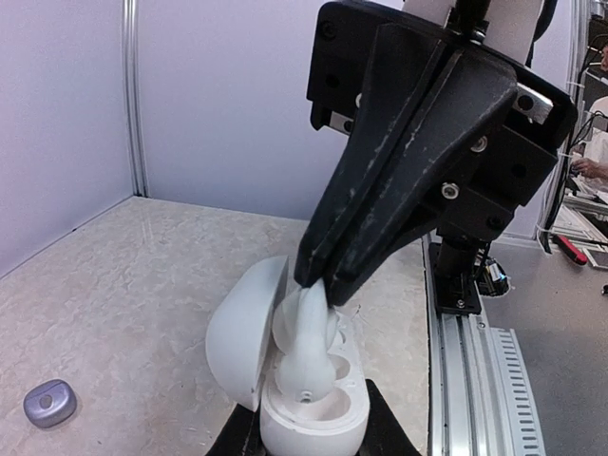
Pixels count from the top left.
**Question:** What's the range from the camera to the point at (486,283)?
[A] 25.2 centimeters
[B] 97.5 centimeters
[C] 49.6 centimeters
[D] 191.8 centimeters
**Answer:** [C] 49.6 centimeters

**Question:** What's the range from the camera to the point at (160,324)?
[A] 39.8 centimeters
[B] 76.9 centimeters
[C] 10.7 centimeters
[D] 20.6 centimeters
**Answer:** [A] 39.8 centimeters

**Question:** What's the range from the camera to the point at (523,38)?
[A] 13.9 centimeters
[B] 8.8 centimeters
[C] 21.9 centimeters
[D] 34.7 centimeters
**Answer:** [B] 8.8 centimeters

